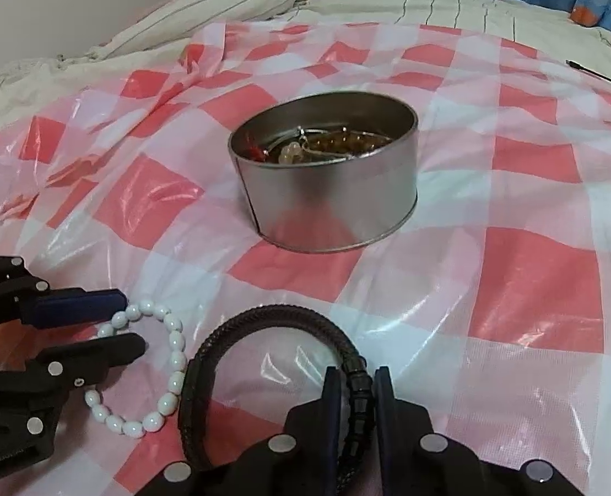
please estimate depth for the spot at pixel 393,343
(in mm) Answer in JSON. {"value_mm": 115}
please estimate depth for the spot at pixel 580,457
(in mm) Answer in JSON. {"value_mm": 67}
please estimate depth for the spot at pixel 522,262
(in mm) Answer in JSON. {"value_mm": 120}
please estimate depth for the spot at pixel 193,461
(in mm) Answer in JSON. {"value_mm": 97}
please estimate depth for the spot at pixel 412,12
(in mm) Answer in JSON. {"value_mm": 535}
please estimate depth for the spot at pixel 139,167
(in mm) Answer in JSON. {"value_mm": 200}
